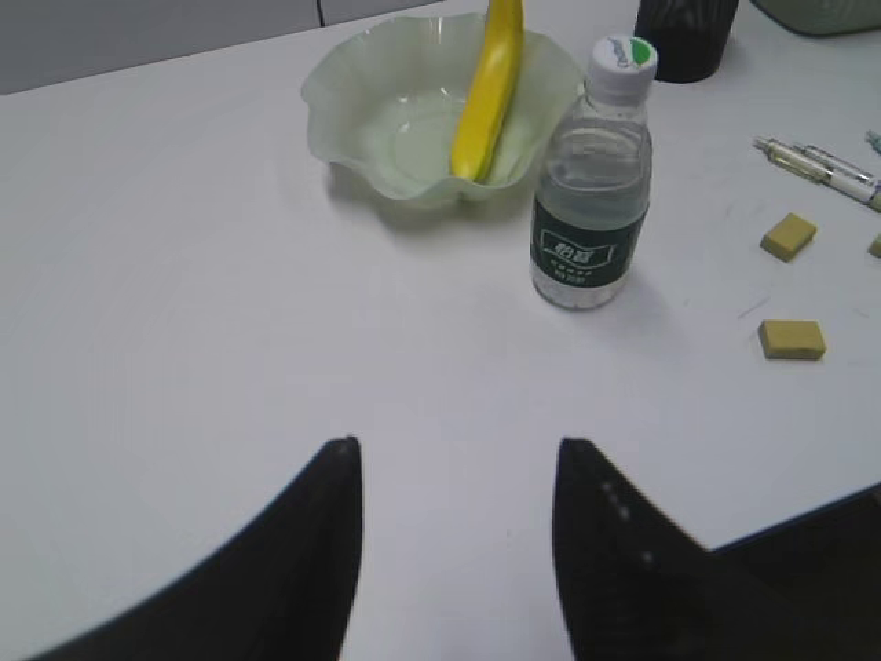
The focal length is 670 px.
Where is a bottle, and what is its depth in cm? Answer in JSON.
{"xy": [592, 205], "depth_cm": 36.6}
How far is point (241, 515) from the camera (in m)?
0.362
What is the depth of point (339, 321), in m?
0.439
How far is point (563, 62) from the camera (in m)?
0.520
